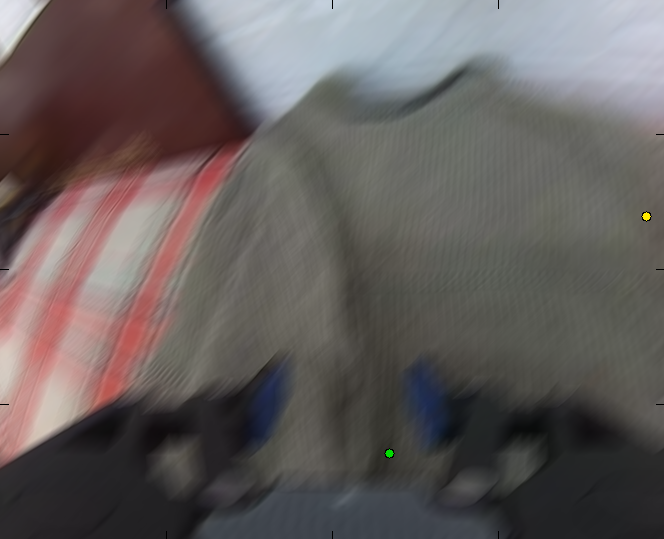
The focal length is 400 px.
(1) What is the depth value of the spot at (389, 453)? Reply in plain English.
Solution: Its depth is about 15.3 cm.
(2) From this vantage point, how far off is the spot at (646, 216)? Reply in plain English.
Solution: That's 13.7 cm.
